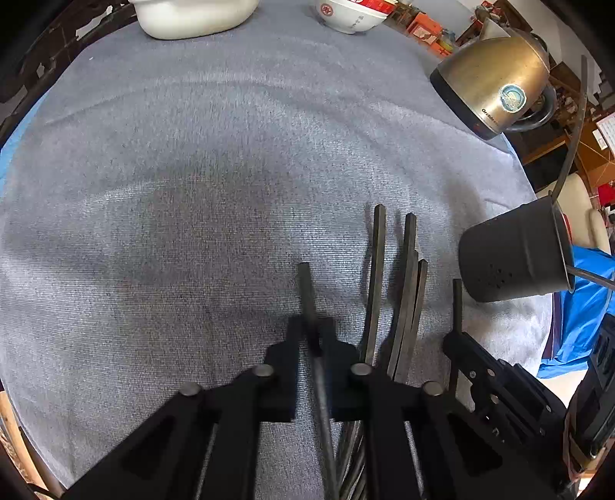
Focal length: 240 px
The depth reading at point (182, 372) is 10 centimetres.
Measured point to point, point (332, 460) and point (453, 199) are 23 centimetres apart.
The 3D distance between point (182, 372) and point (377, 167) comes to 18 centimetres.
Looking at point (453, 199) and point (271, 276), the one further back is point (453, 199).
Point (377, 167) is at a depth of 16 centimetres.
